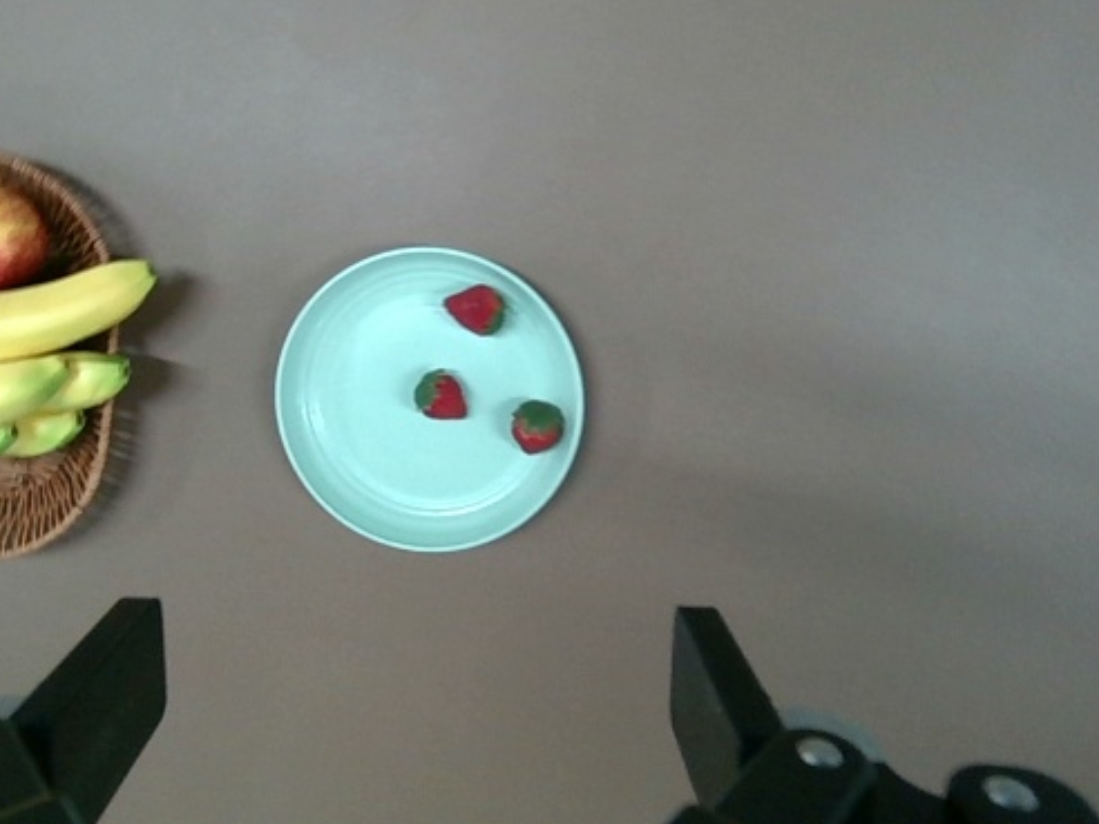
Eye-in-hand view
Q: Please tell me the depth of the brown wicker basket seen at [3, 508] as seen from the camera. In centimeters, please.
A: The brown wicker basket seen at [3, 508] sits about 60.8 centimeters away.
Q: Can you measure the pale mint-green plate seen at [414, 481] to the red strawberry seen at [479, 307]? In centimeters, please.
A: The distance is about 13.0 centimeters.
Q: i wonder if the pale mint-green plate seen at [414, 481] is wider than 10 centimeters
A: Yes
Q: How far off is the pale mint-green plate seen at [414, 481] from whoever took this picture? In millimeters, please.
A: Roughly 581 millimeters.
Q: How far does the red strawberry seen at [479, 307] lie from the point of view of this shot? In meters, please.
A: Depth: 0.541 meters.
